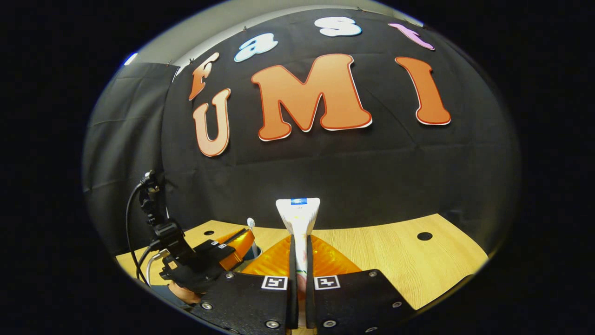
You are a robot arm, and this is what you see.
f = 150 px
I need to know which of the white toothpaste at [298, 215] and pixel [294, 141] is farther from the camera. The farther one is pixel [294, 141].
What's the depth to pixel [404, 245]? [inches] Roughly 11.6 inches.
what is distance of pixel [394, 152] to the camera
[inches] Close to 14.3 inches.
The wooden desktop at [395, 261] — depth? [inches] 9.8 inches.
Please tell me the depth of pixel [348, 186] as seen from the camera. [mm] Pixel [348, 186] sits about 434 millimeters away.
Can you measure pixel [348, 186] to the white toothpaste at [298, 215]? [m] They're about 0.321 meters apart.
